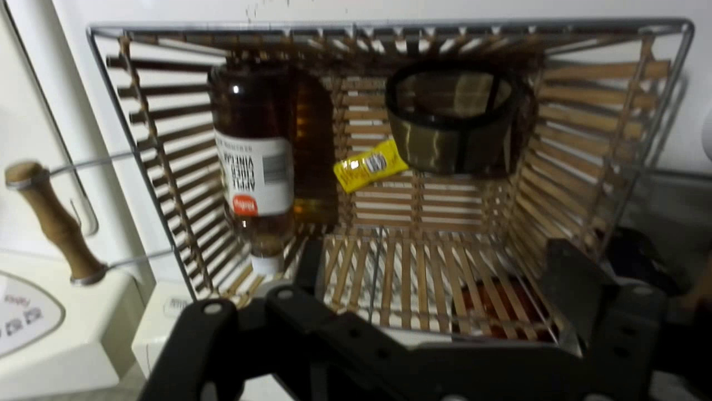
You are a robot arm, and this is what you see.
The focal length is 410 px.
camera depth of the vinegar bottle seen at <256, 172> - 0.342 meters
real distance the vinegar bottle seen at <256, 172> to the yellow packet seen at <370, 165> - 0.116 meters
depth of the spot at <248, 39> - 0.265 meters
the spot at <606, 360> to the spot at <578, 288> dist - 0.060 meters
